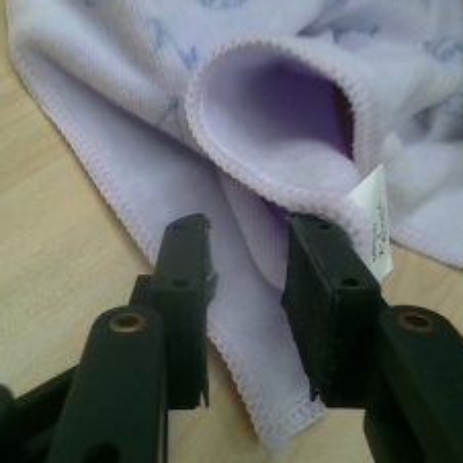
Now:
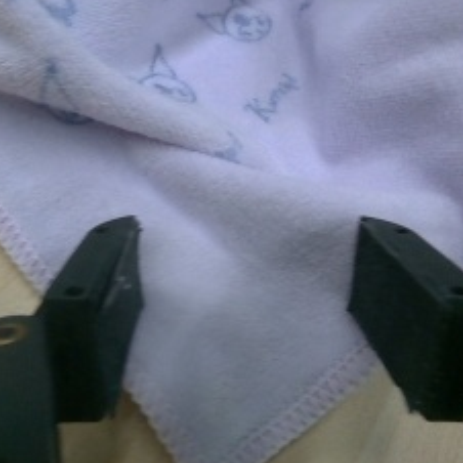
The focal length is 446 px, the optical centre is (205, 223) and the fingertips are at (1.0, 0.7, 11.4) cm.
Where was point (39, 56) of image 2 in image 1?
[168, 93]
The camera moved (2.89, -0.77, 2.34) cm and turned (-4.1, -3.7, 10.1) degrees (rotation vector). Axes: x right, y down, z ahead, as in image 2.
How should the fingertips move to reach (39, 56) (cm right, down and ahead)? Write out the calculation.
In image 1: (168, 93)
Lens distortion: small
With the camera's turn undone = (168, 93) rotated by (4.1, 3.7, -10.1) degrees = (171, 65)
Disparity in x = 171 - 39 = 132 px
Pixels from centre = 171 - 205 = -34 px
Depth = (focal length * move right - pixels from centre * move ahead) / disparity = (446 * 2.89 - (-34) * 2.34) / 132 = (1288.94 - (-79.56)) / 132 = 1368.5 / 132 = 10.4 cm
Right of the camera = (x - centre x) * depth / focal length = (39 - 205) * 10.4 / 446 = -3.9 cm
Down from the camera = (y - centre y) * depth / focal length = (56 - 223) * 10.4 / 446 = -3.9 cm
From the fingertips = (right, down, depth) - fingertips = (-3.9, -3.9, 10.4) - (1.0, 0.7, 11.4) = (-4.9, -4.6, -1.0) cm
Is that point where the fingertips would close? no
